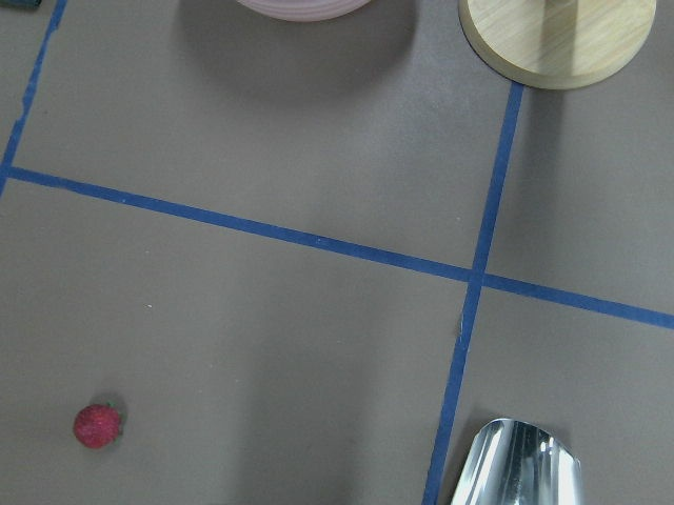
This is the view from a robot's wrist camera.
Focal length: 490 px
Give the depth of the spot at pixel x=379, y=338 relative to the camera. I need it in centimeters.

36.3

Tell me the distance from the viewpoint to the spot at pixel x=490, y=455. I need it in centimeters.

33.5

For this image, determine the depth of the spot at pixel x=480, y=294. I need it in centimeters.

36.2

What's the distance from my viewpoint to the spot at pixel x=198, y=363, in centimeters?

37.3

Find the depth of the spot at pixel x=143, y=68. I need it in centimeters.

41.2

